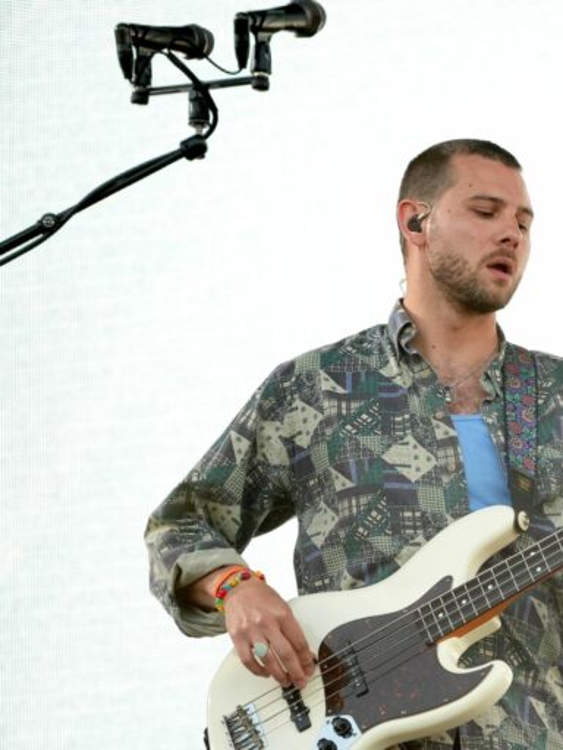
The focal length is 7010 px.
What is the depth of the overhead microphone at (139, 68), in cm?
975.0
